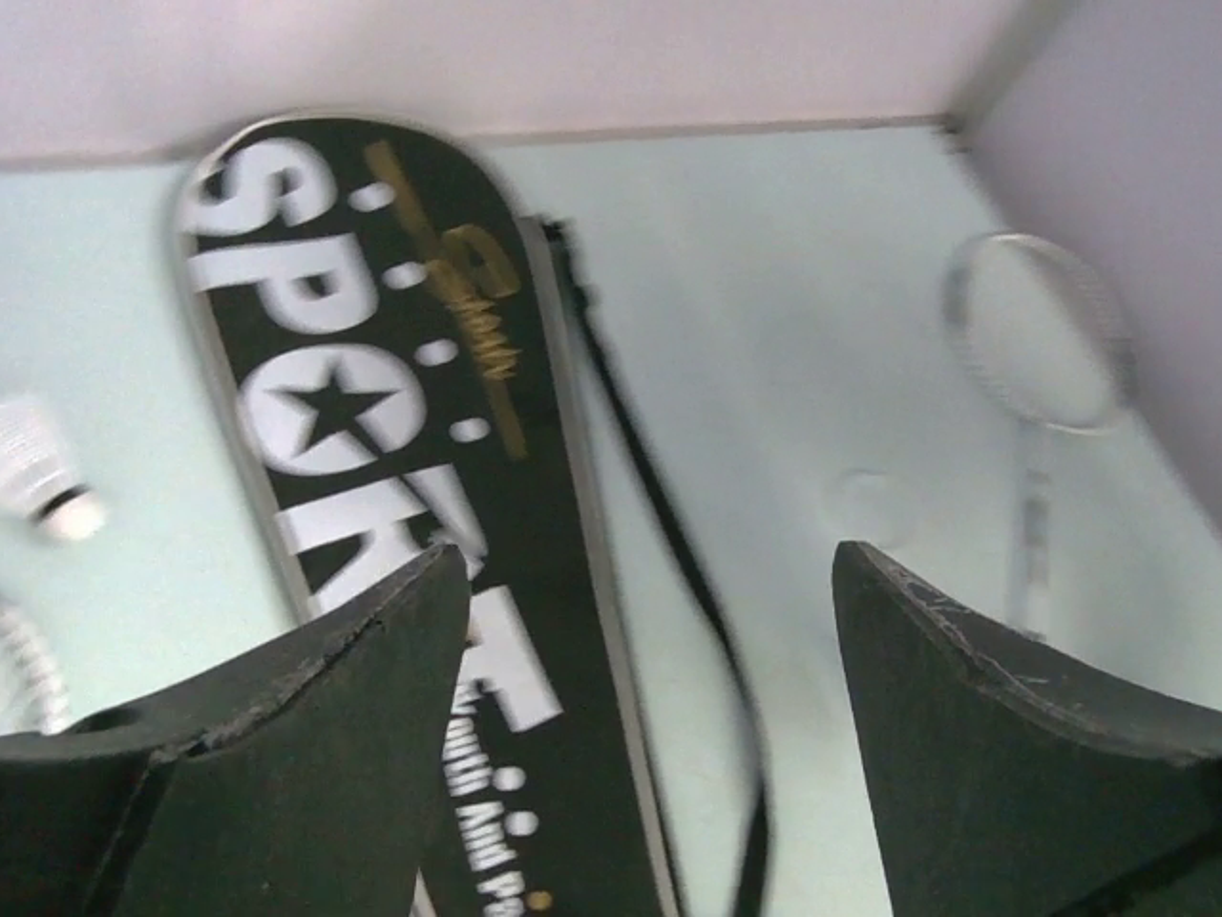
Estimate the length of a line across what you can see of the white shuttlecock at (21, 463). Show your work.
Actual size ≈ 5.8 cm
Opposite edges: (1, 511), (45, 407)
Size in pixels = sqrt((45 - 1)^2 + (511 - 407)^2) = 113 px
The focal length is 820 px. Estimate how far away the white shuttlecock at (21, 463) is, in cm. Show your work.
Depth = focal length * actual size / size in pixels = 820 * 5.8 / 113 = 42.1 cm
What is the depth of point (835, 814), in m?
0.506
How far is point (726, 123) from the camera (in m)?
0.803
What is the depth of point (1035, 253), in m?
0.848
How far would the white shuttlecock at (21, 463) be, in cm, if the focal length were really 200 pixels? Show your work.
Depth = focal length * actual size / size in pixels = 200 * 5.8 / 113 = 10.3 cm
